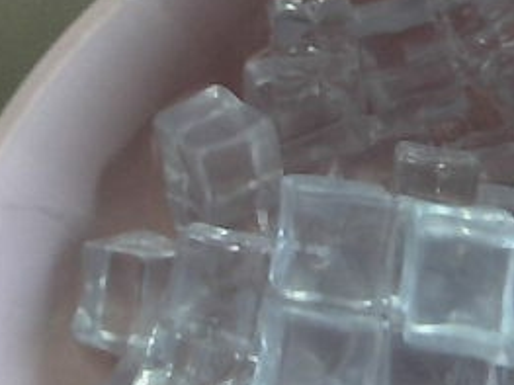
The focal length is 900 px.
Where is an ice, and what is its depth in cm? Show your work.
Pixel: (468, 256)
Endpoints: (454, 355), (471, 208)
Apparent size = sqrt((471 - 454)**2 + (355 - 208)**2) = 148 px
True size ~ 2.8 cm
Distance from the camera = focal length * true size / apparent size = 900 * 2.8 / 148 = 17.0 cm
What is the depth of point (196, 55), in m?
0.193
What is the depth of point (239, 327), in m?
0.187
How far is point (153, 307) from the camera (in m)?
0.196
